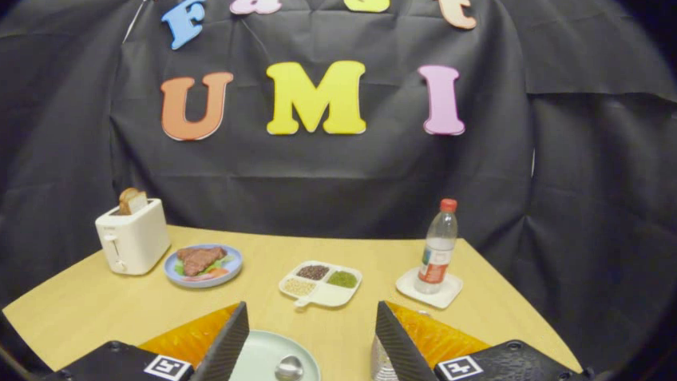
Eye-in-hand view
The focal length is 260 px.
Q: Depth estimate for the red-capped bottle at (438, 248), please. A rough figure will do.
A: 46 cm.
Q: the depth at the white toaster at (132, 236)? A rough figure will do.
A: 43 cm.
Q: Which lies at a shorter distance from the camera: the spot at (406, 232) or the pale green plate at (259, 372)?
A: The pale green plate at (259, 372).
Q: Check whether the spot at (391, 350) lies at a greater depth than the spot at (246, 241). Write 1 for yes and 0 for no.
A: 0
